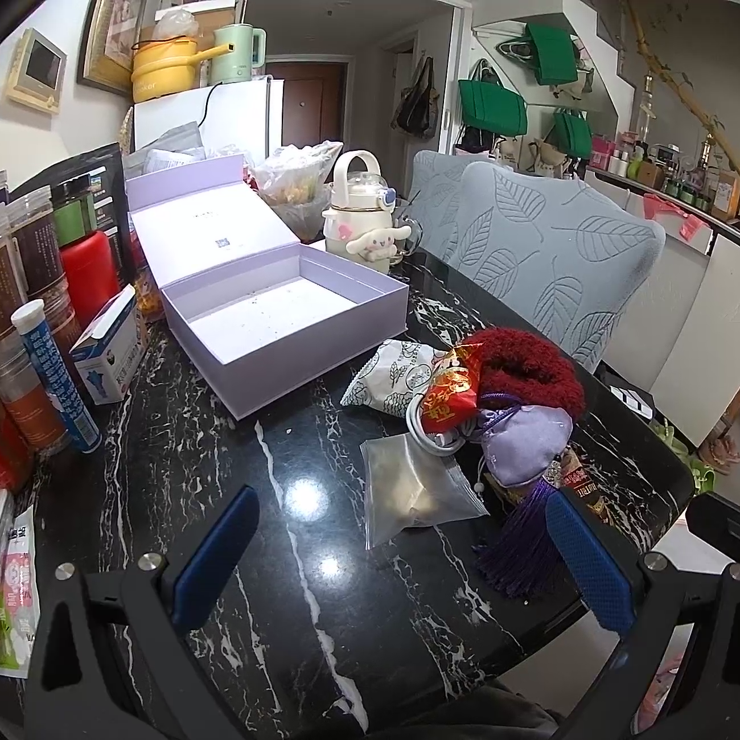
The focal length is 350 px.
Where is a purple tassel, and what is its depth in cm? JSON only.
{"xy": [522, 558], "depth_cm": 18.0}
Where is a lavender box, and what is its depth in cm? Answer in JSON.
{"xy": [266, 312], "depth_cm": 42.1}
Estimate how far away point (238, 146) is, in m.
0.853
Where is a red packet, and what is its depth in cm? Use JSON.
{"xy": [449, 402], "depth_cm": 22.4}
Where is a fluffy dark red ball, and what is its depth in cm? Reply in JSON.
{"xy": [522, 363], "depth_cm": 25.6}
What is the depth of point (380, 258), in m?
0.447
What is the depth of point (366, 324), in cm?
35.5
